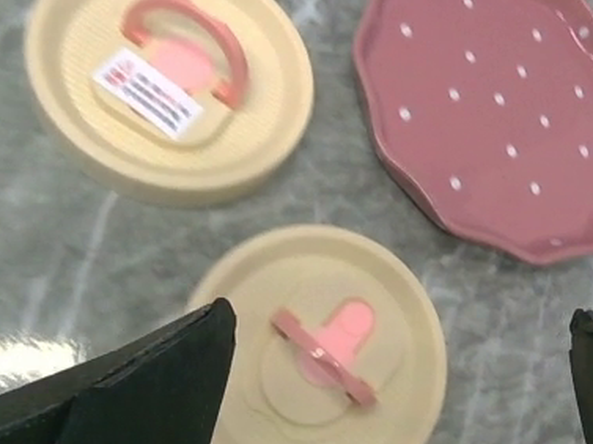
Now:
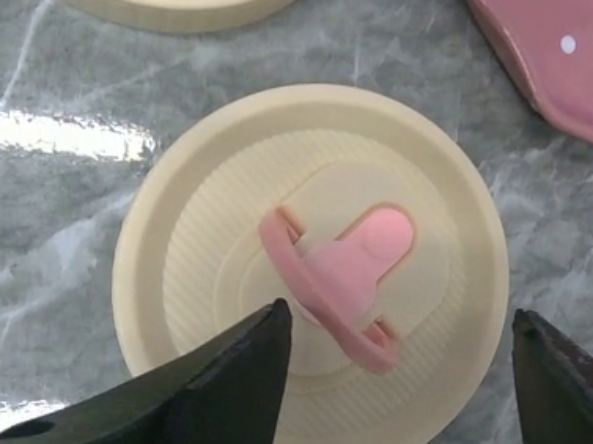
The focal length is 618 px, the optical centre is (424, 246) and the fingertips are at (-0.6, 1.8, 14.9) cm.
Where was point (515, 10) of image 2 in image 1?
[417, 166]
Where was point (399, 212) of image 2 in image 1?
[362, 303]
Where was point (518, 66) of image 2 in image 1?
[425, 201]
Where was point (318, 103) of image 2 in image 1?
[298, 237]
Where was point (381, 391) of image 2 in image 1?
[365, 434]
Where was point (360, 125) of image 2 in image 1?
[327, 249]
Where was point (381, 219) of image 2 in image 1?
[350, 309]
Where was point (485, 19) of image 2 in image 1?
[398, 174]
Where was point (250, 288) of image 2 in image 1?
[268, 367]
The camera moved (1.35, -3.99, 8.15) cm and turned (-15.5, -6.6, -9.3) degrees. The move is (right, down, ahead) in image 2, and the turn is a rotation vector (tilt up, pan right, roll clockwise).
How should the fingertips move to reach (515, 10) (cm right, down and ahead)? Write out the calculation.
Match in image 1: (417, 166)
Lens distortion: small, but the point shifts too little to triangulate reliably
Depth ~ 20.7 cm
Right of the camera = (x - centre x) * depth / focal length = (515 - 424) * 20.7 / 618 = 3.0 cm
Down from the camera = (y - centre y) * depth / focal length = (10 - 246) * 20.7 / 618 = -7.9 cm
From the fingertips = (right, down, depth) - fingertips = (3.0, -7.9, 20.7) - (-0.6, 1.8, 14.9) = (3.6, -9.7, 5.8) cm
Between the fingers? no
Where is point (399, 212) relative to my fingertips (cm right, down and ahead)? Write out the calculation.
Match in image 1: (362, 303)
Lens distortion: small
Without the rotation = (362, 303) rotated by (15.5, 6.6, 9.3) degrees = (438, 130)
Parallax in y = 130 - 212 = -82 px
Pixels from centre = 130 - 246 = -116 px
Depth = (focal length * move down - pixels from centre * move ahead) / parallax = (618 * (-3.99) - (-116) * 8.15) / (-82) = (-2465.82 - (-945.4)) / (-82) = -1520.42 / (-82) = 18.5 cm
Right of the camera = (x - centre x) * depth / focal length = (399 - 424) * 18.5 / 618 = -0.7 cm
Down from the camera = (y - centre y) * depth / focal length = (212 - 246) * 18.5 / 618 = -1.0 cm
From the fingertips = (right, down, depth) - fingertips = (-0.7, -1.0, 18.5) - (-0.6, 1.8, 14.9) = (-0.1, -2.8, 3.6) cm
Between the fingers? no
